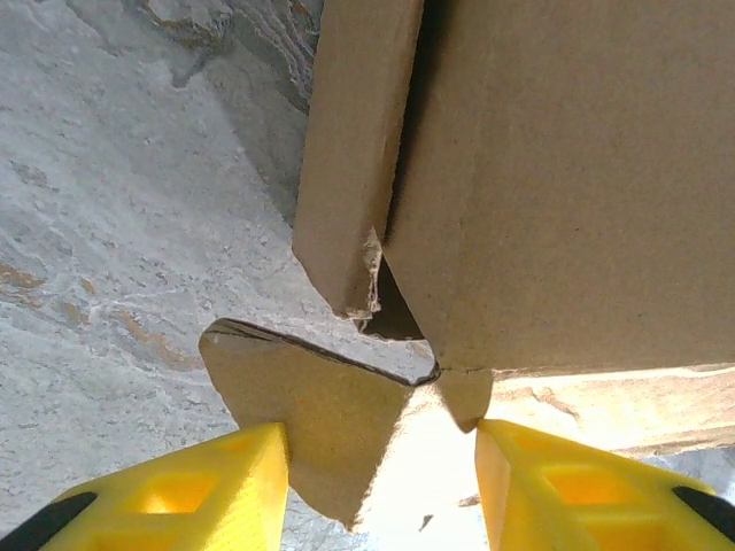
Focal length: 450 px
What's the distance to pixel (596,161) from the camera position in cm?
7.4 cm
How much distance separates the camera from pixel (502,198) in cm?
7.1 cm
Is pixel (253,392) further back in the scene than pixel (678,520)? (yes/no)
yes
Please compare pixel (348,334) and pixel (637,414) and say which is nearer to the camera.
pixel (637,414)
